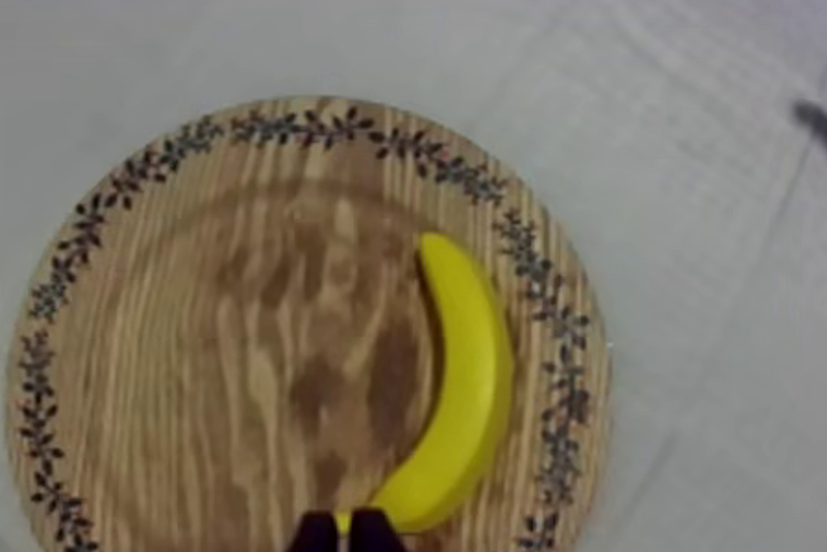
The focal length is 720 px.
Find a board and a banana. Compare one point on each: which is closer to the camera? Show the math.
Board: at (222, 373), depth ≈ 38.5 cm
Banana: at (463, 382), depth ≈ 33.5 cm
Compare the depths: 33.5 < 38.5
Answer: banana
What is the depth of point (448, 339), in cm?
34.3
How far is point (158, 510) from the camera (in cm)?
37.4
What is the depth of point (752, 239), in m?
0.354
